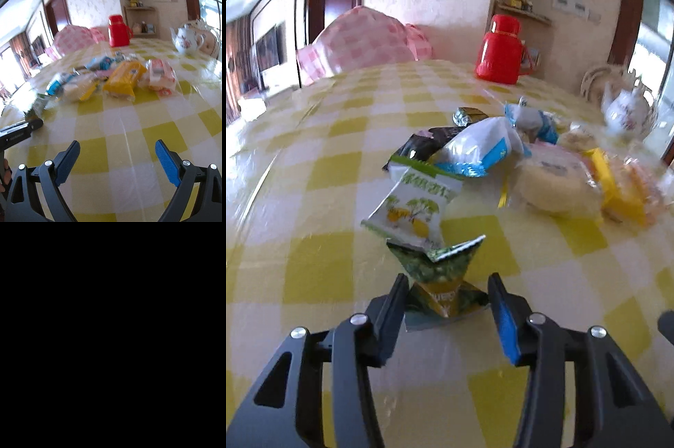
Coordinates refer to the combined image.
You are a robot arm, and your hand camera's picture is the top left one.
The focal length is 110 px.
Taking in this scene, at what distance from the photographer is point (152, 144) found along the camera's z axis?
13.1cm

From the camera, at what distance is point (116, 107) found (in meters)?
0.20

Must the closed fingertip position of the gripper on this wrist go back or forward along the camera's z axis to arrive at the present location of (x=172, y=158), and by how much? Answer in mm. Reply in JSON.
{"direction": "back", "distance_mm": 57}

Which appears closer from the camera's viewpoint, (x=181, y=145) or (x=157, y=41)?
(x=181, y=145)

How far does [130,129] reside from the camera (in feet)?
0.51

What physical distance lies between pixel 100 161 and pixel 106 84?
13.6 centimetres

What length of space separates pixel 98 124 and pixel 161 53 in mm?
439

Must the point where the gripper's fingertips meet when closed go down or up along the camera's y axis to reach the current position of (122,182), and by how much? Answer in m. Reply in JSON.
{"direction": "down", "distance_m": 0.046}

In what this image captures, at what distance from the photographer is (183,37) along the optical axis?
0.32 m

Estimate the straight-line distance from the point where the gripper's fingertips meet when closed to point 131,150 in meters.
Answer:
0.02

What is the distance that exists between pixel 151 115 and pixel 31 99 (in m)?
0.42

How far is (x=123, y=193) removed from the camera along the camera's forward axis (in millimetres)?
94

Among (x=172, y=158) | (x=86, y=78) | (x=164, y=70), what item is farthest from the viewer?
(x=86, y=78)

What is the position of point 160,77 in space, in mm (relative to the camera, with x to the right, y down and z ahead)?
(89, -61, 168)

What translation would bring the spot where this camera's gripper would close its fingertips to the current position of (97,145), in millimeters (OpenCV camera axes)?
(-30, 12, 20)

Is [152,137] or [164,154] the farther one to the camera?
[152,137]

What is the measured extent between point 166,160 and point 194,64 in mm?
420

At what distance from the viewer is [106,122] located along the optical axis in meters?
0.18

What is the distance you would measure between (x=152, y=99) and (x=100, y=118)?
4.14 inches

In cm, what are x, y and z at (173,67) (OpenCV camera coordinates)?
(20.6, -14.7, 28.1)

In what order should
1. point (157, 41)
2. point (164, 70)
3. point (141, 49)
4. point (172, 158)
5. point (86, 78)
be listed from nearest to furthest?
point (172, 158) → point (164, 70) → point (86, 78) → point (141, 49) → point (157, 41)

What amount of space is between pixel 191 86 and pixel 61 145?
0.31m

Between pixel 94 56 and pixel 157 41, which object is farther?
pixel 157 41

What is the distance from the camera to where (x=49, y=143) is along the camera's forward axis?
165mm

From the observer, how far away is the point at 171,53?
0.39 m

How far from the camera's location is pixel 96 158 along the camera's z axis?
0.440 feet

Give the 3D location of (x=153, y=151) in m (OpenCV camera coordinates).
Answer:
(0.055, 0.054, 0.124)
